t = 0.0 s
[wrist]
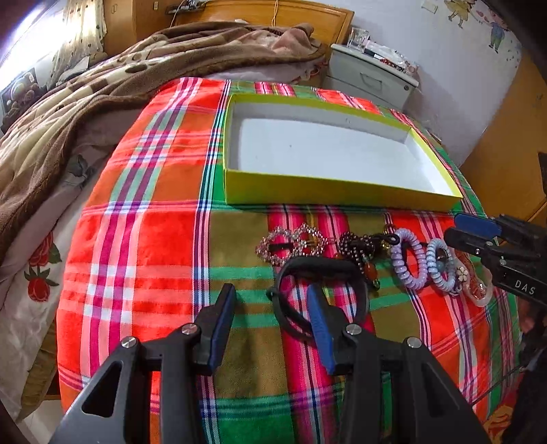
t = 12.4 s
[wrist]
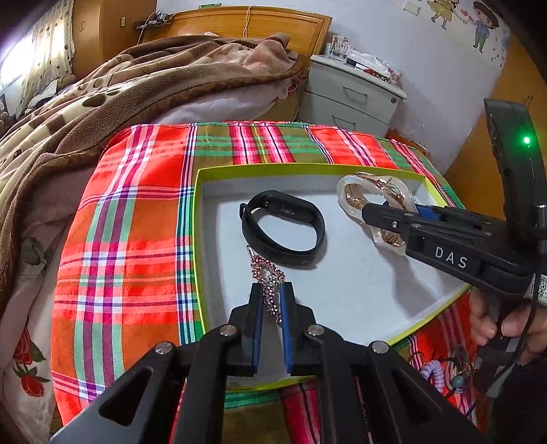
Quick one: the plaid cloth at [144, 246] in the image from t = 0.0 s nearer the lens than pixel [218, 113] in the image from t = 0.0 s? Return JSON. {"result": true}
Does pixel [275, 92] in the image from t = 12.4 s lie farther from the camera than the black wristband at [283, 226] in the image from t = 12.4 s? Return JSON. {"result": true}
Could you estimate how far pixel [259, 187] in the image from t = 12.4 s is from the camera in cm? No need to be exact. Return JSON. {"result_cm": 17}
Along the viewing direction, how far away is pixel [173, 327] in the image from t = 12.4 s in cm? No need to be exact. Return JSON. {"result_cm": 11}
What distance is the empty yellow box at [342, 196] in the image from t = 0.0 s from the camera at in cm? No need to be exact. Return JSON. {"result_cm": 16}
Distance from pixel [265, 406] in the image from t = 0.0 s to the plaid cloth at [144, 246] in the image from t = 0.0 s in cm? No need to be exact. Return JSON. {"result_cm": 13}
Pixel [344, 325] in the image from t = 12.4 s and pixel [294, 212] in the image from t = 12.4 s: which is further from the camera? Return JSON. {"result": "pixel [294, 212] in the image from t = 12.4 s"}
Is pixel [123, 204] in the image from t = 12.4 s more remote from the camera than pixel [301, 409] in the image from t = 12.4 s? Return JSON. {"result": true}
